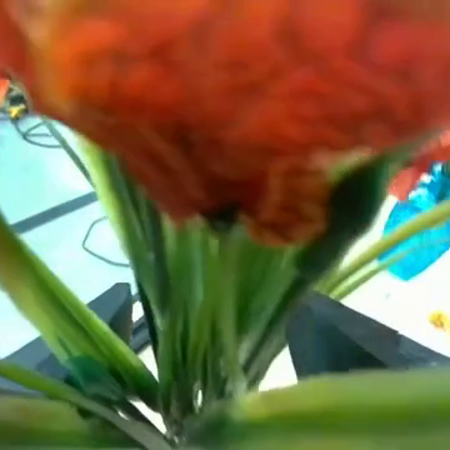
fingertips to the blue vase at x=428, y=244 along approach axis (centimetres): 30
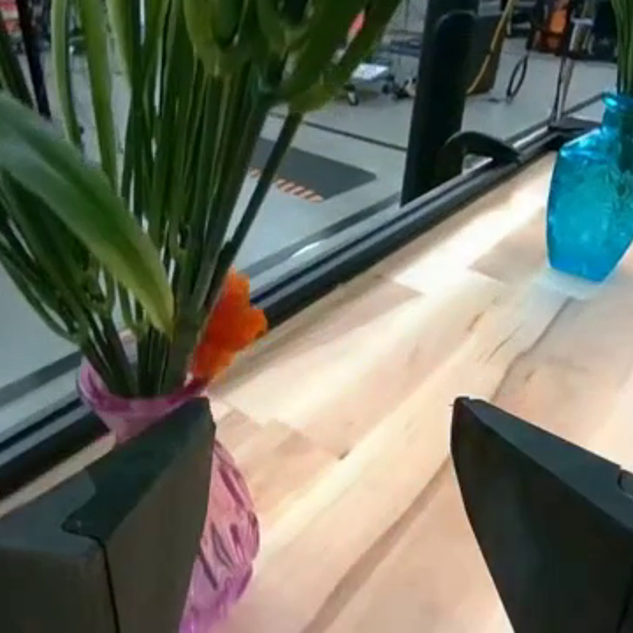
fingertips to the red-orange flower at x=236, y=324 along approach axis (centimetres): 4
